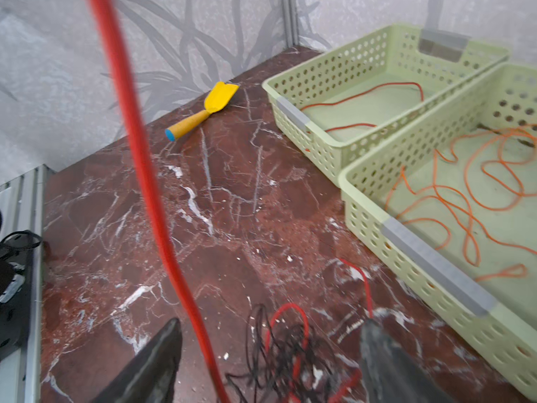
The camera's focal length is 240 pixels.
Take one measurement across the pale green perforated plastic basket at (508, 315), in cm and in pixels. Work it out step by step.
Real size ~ 28.4 cm
Edge pixels: (477, 77), (477, 351)
Size in the image = 351 - 77 = 274 px
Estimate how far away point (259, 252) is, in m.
0.301
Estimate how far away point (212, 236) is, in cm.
33.1
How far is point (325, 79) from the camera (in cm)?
45.0
